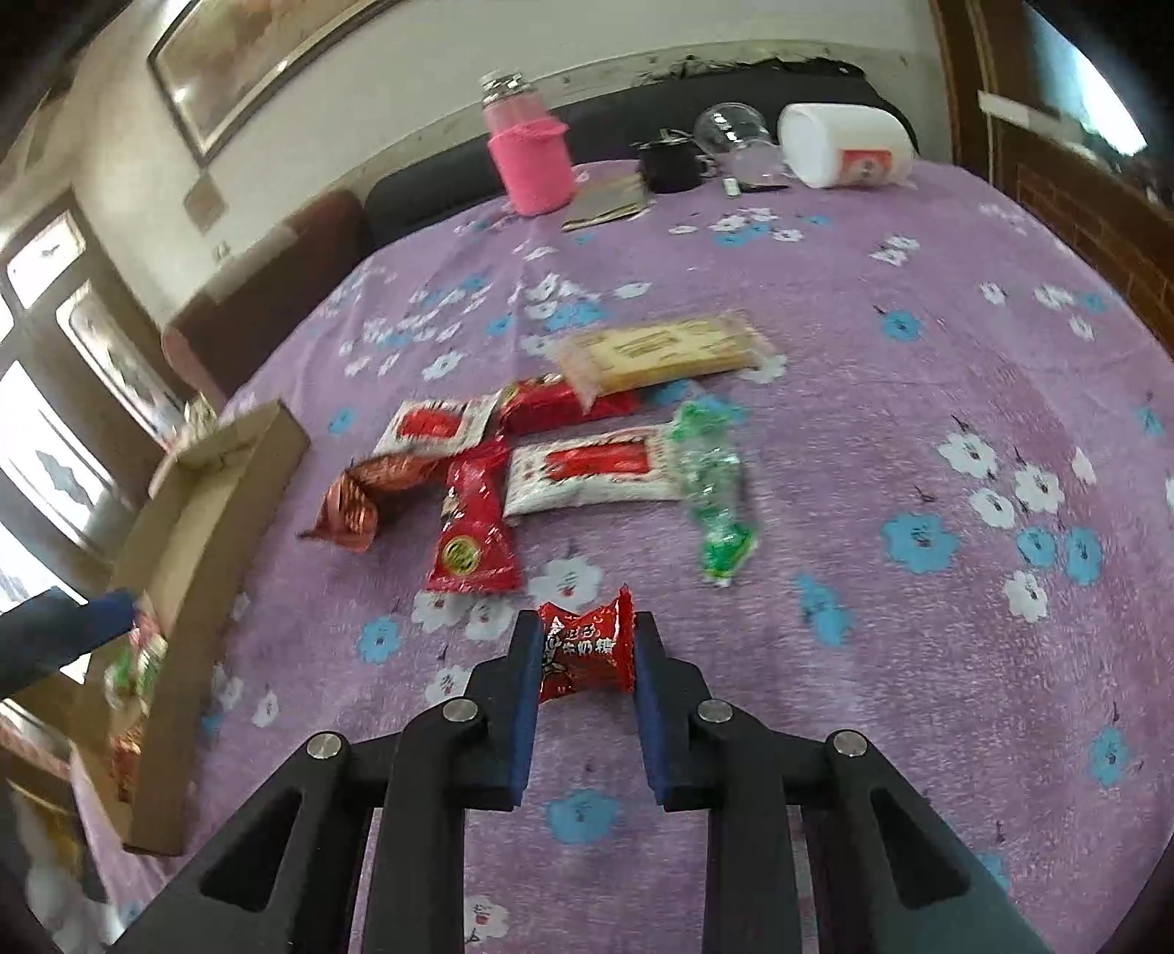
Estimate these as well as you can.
Is it accurate to tell a viewer of this photo that the green wrapper seen at (711, 488) sits on the left side of the long red packet seen at (474, 536)?
No.
For someone standing across from the camera and looking straight back at it, is the black cup seen at (672, 166) to the left or right of the crinkled red-gold packet seen at (356, 500)?
Left.
If a tool sweeps the tan wafer pack seen at (660, 352) rightward in the camera image, does the tan wafer pack seen at (660, 352) get closer to the crinkled red-gold packet seen at (356, 500)?
No.
In a mirror-image copy of this photo, is the long red packet seen at (474, 536) to the right or left of the black cup seen at (672, 166)?
Right.
In 'the tan wafer pack seen at (660, 352) is ___ the camera than the pink bottle seen at (529, 150)', which phrase, farther from or closer to, would make the sentence right?
Closer to.
A scanner reads this picture one horizontal line at a time, beginning with the top line. Which of the pink bottle seen at (529, 150) or the long red packet seen at (474, 536) does it reach first?
The pink bottle.
